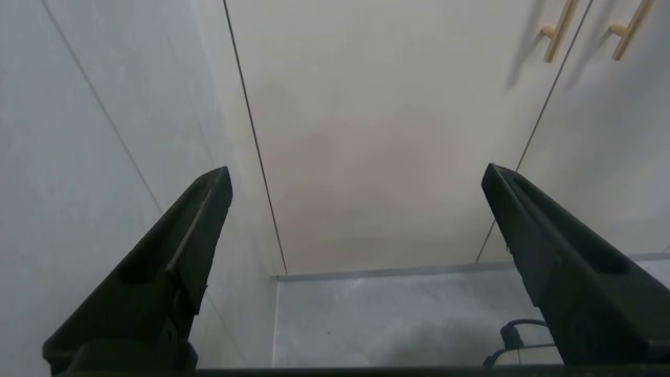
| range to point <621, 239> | 29.6 in |
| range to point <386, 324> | 29.0 in |
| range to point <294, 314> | 29.3 in |
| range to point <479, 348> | 27.9 in |
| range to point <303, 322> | 28.9 in |
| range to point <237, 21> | 16.3 in |
